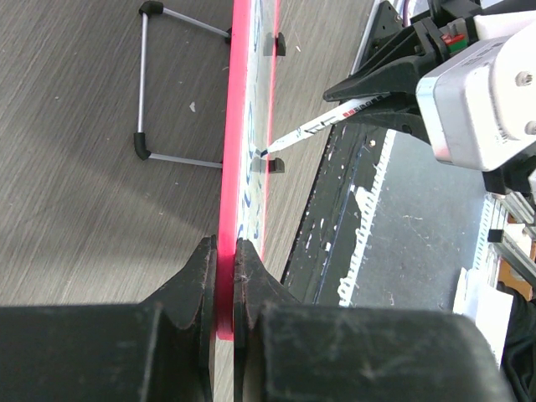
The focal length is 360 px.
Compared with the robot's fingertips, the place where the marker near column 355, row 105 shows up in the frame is higher.
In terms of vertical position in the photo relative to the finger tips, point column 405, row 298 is further down.
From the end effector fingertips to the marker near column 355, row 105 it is 0.167 m.
